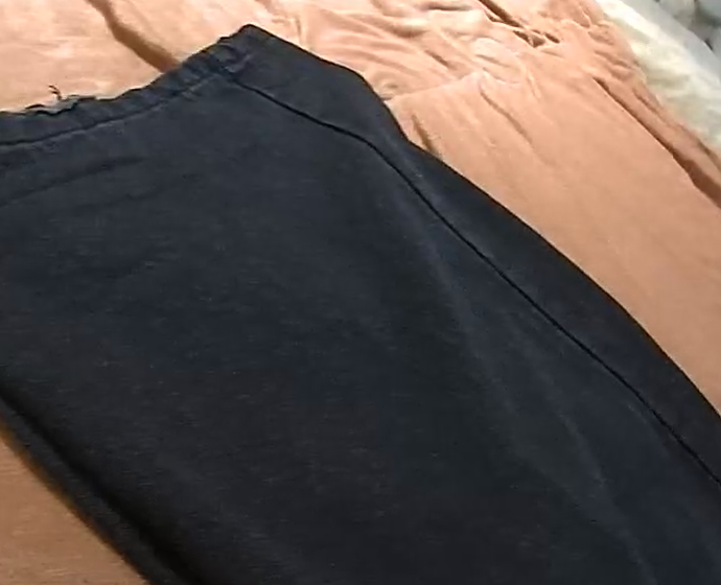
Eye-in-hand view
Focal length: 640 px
Seen from the camera, point (191, 204) lies at a depth of 217 millimetres.
By my estimate, point (410, 408) is 196 millimetres from the camera.
Point (164, 72) is at a depth of 279 millimetres.
The distance separating point (410, 408) and point (467, 74) is roughly 406 millimetres.
Comparing point (167, 9) with point (467, 74), the object at greater depth is point (467, 74).
The depth of point (597, 349) is 283 millimetres.
